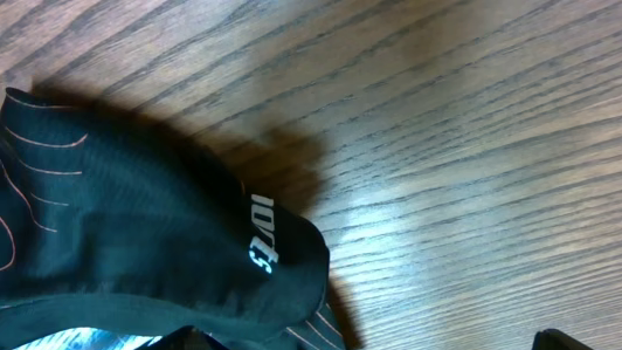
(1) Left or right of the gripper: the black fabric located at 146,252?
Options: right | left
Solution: left
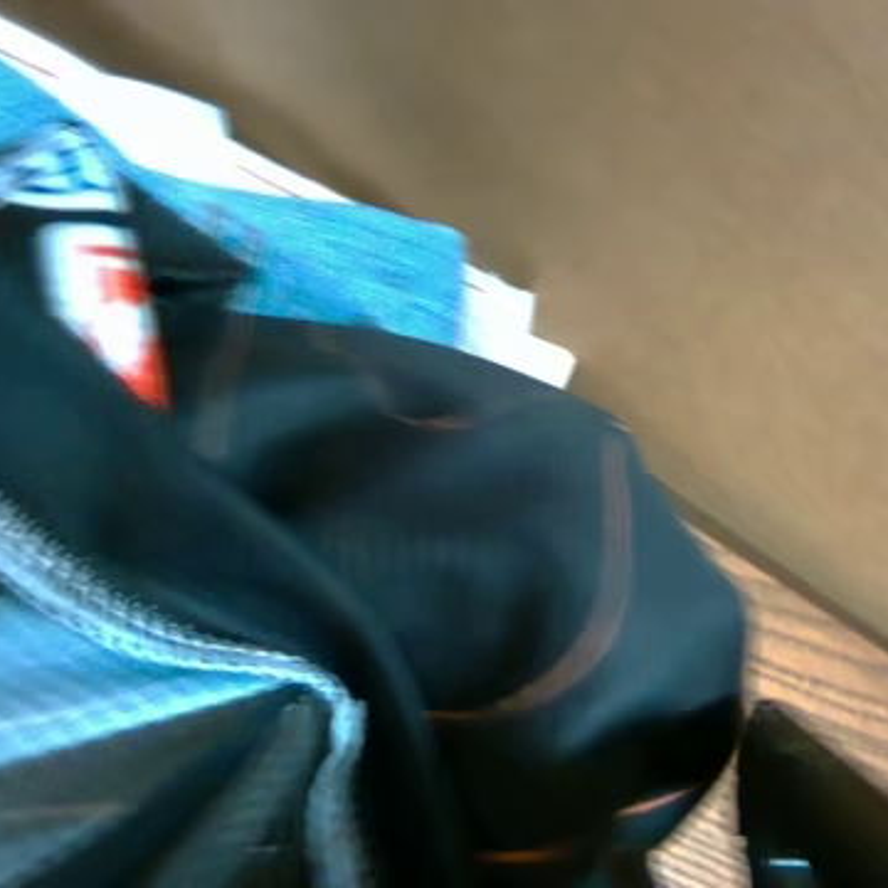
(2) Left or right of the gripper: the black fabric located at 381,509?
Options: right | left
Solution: left
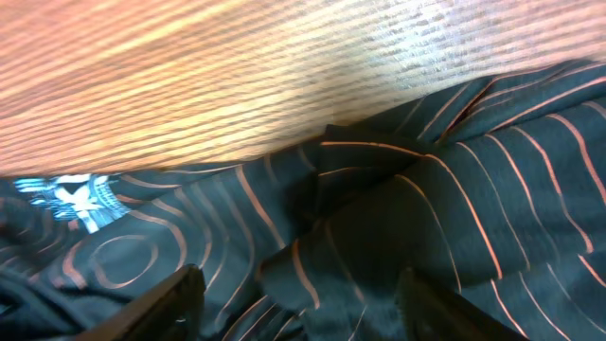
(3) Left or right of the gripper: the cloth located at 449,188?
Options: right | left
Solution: right
